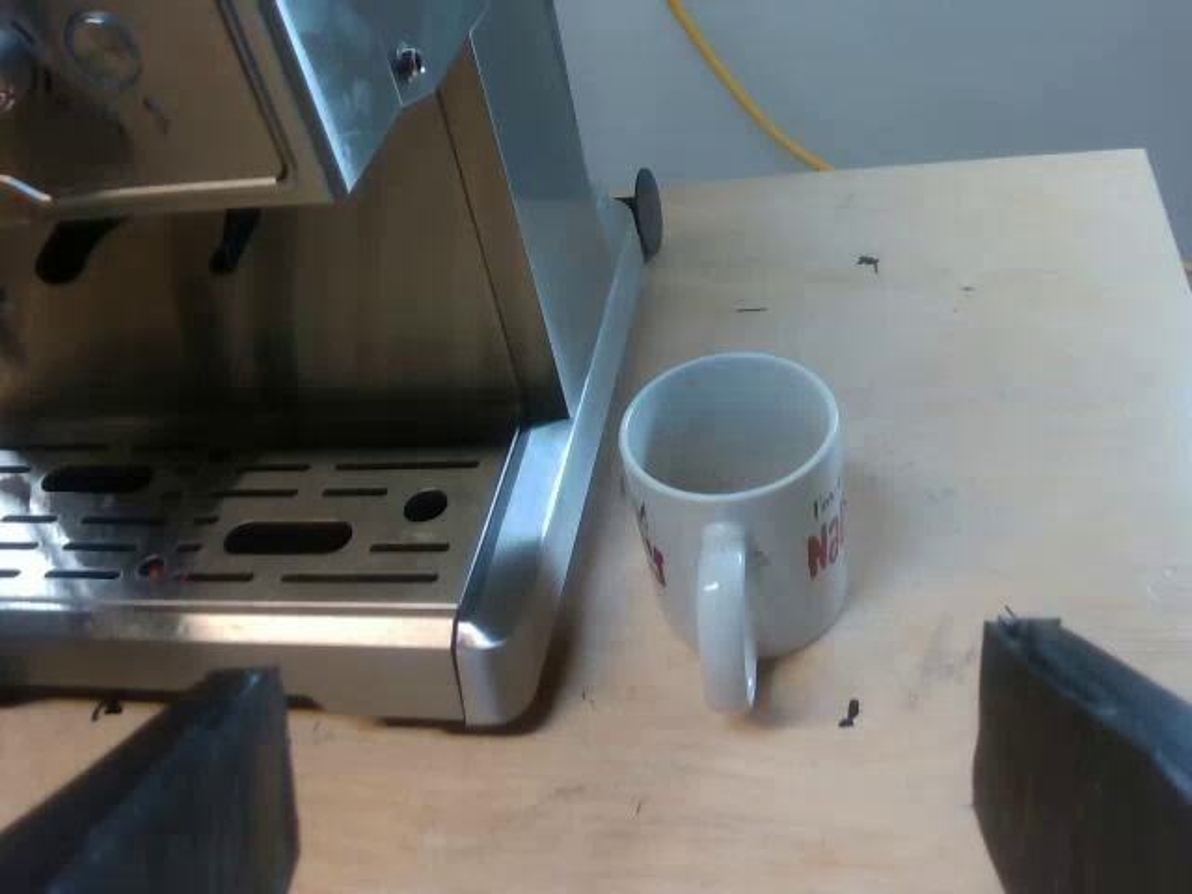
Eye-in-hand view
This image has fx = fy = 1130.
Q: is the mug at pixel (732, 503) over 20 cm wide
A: No
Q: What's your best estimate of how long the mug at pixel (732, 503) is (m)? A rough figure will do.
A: 0.12 m
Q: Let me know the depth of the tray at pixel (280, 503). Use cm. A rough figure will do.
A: 49 cm
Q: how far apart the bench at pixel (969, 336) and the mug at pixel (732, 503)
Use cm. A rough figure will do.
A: 25 cm
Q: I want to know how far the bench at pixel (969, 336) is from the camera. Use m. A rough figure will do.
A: 0.58 m
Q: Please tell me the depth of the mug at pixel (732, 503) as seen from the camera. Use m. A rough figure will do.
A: 0.39 m
